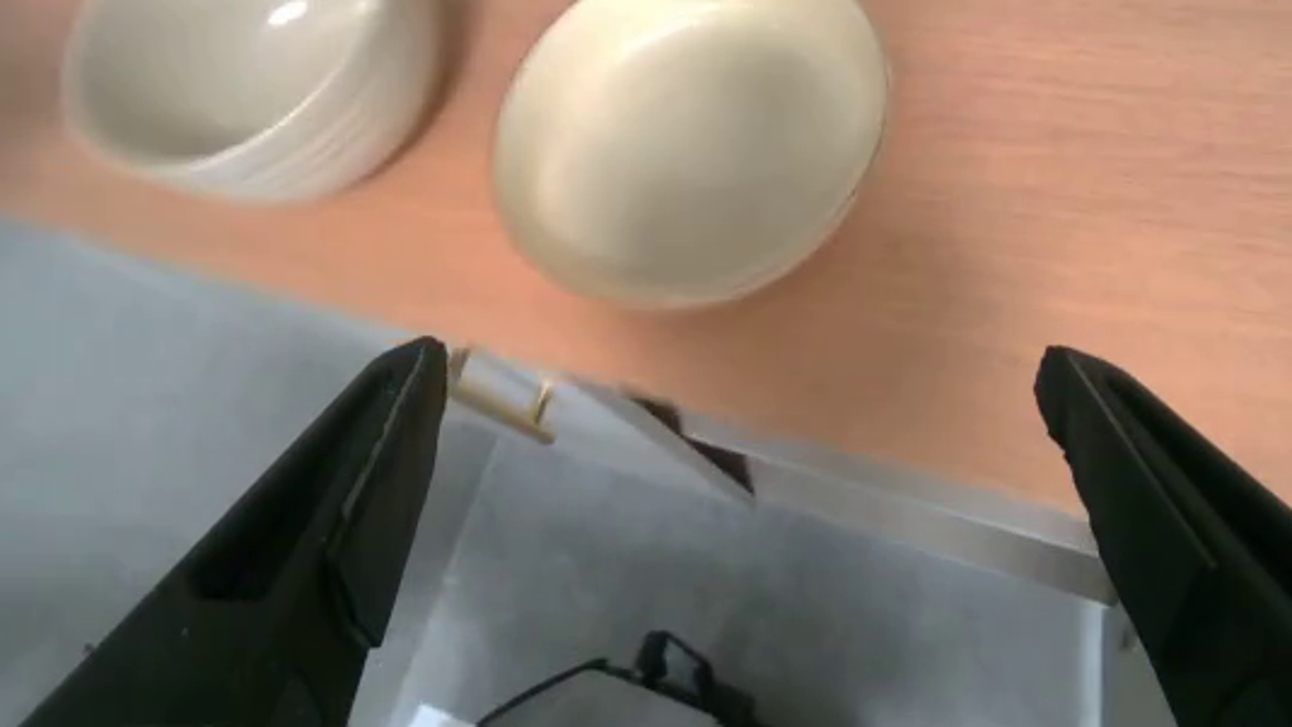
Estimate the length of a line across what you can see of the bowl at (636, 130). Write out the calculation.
Real size ≈ 13.1 cm
Edges: (496, 130), (882, 130)
Size in the image = 882 - 496 = 386 px
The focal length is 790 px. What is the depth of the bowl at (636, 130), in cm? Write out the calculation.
Distance = focal length × real size / size in the image = 790 × 13.1 / 386 = 26.8 cm
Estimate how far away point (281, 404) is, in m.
0.814
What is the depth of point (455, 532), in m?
1.136
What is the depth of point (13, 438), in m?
0.595
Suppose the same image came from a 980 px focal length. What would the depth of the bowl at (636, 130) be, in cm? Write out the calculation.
Distance = focal length × real size / size in the image = 980 × 13.1 / 386 = 33.3 cm
